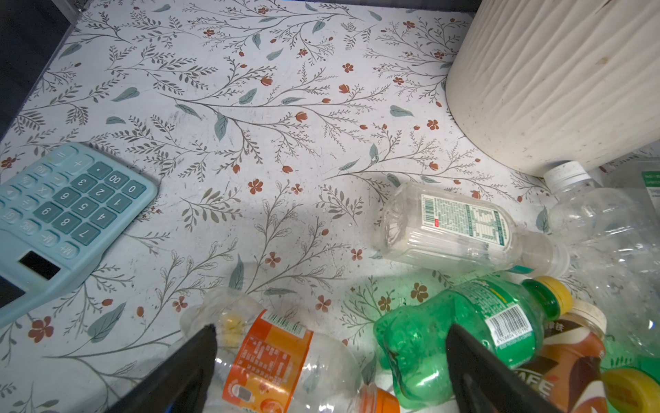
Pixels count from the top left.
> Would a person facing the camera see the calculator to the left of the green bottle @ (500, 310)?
no
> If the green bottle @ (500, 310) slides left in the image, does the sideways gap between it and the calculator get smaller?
yes
